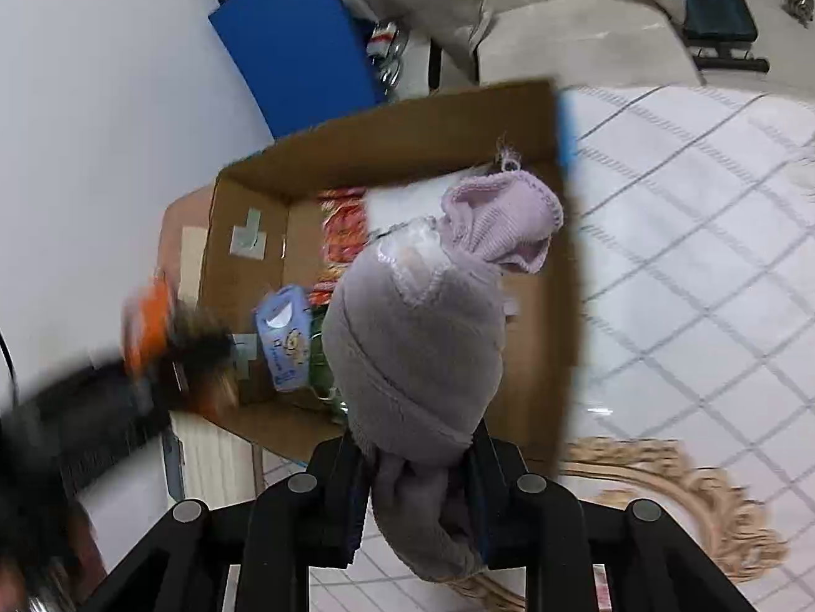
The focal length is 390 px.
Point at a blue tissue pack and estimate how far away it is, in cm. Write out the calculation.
Position in the image: (284, 337)
Edge pixels: (277, 291), (296, 390)
Span in pixels = √((296 - 277)² + (390 - 291)²) = 101 px
True span ≈ 10.2 cm
Distance from the camera = focal length × true span / span in pixels = 390 × 10.2 / 101 = 39.4 cm
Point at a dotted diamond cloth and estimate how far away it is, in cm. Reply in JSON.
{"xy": [699, 274], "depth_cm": 22.7}
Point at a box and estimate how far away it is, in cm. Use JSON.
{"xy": [393, 137], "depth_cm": 26.7}
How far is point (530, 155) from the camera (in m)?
0.27
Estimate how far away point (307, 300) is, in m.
0.37
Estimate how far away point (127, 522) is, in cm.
54.1
